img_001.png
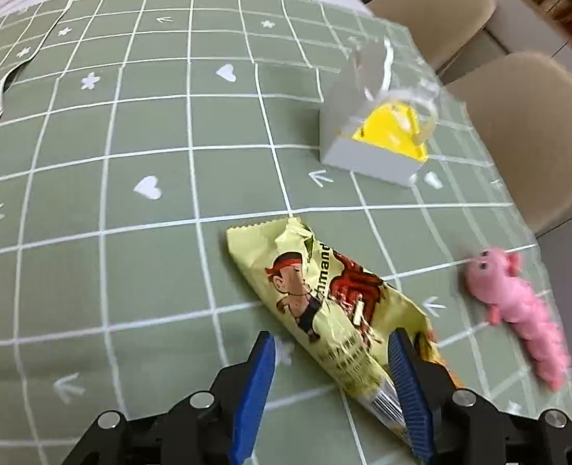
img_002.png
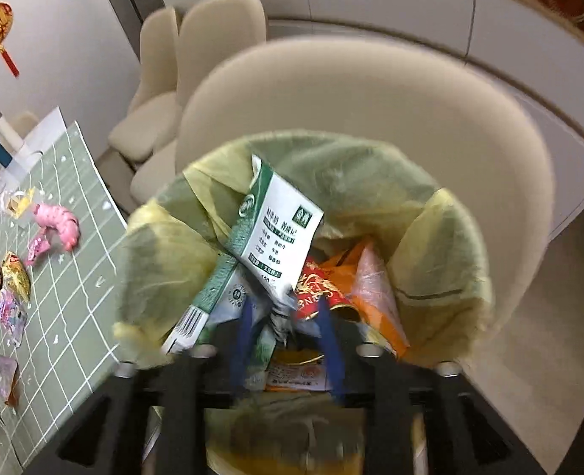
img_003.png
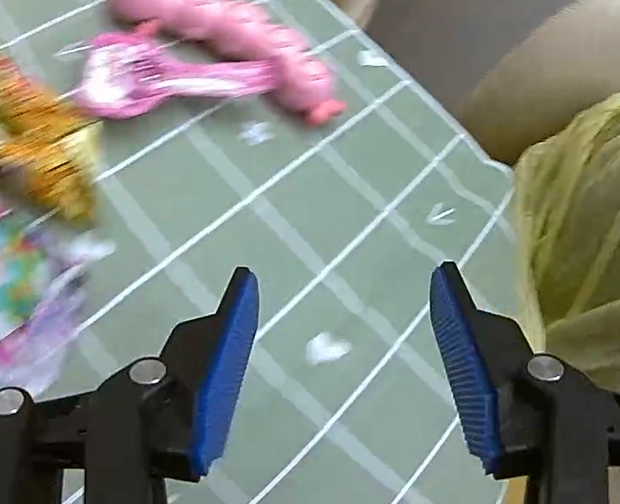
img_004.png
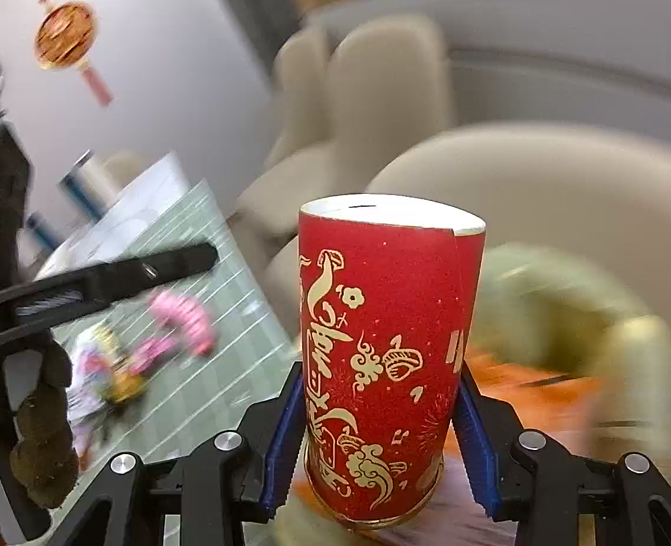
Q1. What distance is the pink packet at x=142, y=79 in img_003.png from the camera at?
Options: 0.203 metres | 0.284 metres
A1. 0.203 metres

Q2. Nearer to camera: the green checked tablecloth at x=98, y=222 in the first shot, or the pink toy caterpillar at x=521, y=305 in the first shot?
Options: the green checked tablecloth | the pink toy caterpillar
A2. the green checked tablecloth

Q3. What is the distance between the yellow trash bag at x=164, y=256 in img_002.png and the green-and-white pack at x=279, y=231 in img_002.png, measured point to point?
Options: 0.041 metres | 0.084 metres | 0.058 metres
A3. 0.084 metres

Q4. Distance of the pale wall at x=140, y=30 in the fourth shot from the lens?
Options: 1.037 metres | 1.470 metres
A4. 1.470 metres

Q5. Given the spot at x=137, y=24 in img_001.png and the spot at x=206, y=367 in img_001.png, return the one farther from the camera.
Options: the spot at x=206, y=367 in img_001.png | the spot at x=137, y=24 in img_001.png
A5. the spot at x=137, y=24 in img_001.png

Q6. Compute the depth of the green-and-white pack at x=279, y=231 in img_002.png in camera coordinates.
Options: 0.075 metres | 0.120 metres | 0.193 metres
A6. 0.193 metres

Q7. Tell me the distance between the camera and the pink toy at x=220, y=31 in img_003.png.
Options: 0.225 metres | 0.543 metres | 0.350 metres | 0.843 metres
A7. 0.225 metres

